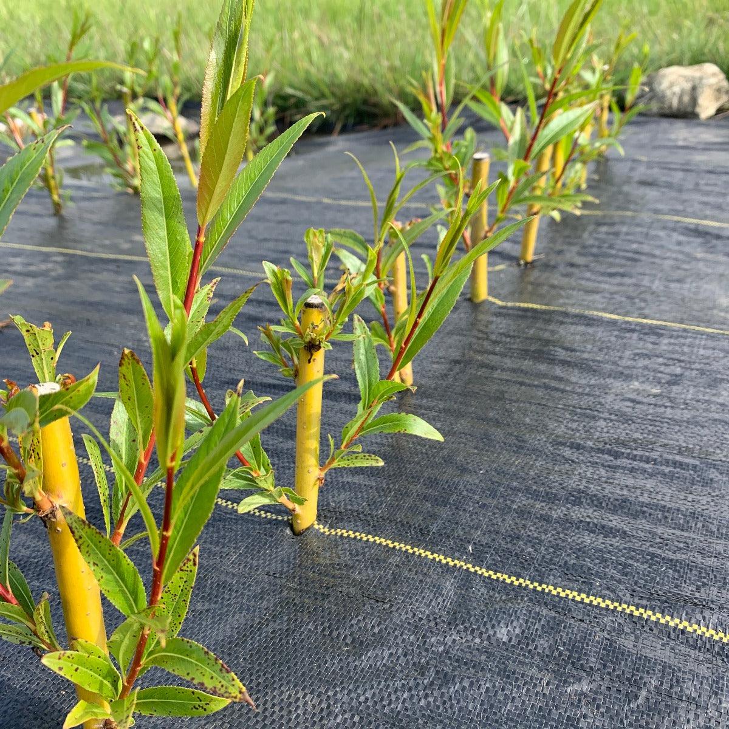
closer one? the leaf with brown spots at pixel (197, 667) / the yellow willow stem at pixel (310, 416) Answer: the leaf with brown spots
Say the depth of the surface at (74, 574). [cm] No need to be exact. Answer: 47 cm
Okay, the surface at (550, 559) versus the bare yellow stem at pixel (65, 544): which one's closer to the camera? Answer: the bare yellow stem at pixel (65, 544)
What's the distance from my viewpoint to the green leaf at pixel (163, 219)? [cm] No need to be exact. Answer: 45 cm
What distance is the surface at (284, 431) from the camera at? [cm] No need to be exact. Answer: 79 cm
